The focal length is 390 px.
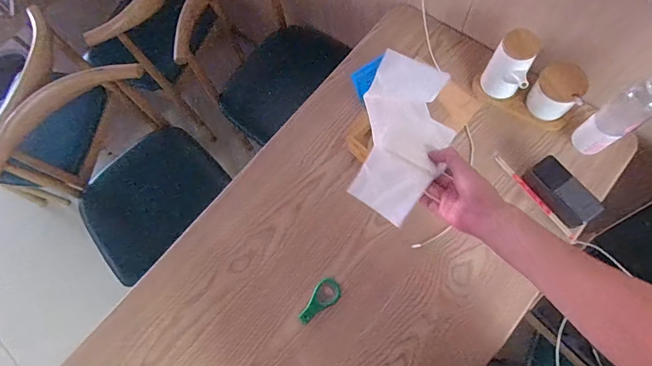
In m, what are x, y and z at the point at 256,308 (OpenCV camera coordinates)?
(-0.121, 0.221, 0.681)

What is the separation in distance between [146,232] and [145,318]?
422mm

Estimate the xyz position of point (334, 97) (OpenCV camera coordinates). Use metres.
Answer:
(0.017, -0.165, 0.750)

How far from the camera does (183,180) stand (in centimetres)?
109.0

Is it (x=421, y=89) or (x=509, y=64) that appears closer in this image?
(x=421, y=89)

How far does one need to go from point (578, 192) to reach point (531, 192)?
0.072 m

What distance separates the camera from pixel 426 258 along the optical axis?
69.5cm

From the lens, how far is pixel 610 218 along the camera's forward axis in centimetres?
79.0

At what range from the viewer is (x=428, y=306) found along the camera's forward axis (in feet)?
2.222

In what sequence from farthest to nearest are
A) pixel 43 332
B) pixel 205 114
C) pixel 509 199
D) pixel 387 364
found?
pixel 43 332 → pixel 205 114 → pixel 509 199 → pixel 387 364

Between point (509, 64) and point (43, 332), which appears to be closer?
point (509, 64)

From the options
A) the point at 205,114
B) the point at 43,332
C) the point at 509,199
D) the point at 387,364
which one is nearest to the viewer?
the point at 387,364

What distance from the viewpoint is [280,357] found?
0.653m

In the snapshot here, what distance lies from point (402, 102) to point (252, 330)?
45.1 centimetres

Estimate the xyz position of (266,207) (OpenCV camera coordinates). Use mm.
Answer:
(-113, 47, 739)

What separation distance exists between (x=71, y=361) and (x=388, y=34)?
829 mm

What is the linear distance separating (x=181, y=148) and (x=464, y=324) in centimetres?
83.3

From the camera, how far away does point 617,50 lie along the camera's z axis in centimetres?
64.8

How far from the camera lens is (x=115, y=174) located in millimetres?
1017

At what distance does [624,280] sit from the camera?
1.283 ft

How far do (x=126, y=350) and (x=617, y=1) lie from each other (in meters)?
0.961

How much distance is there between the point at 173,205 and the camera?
1081mm

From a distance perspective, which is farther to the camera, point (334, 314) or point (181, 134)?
point (181, 134)
